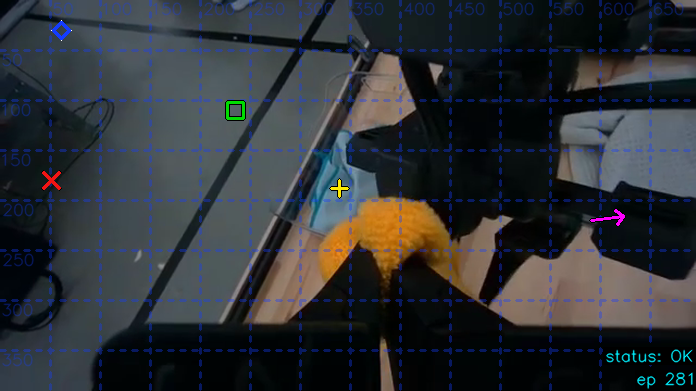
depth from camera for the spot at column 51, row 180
I'd estimate 7.6 feet.

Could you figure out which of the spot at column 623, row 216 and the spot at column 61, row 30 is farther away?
I think the spot at column 61, row 30.

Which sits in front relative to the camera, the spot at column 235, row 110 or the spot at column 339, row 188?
The spot at column 339, row 188 is closer to the camera.

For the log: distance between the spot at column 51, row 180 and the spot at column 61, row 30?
They're about 6.3 feet apart.

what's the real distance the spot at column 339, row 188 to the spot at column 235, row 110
Looks like 5.8 feet.

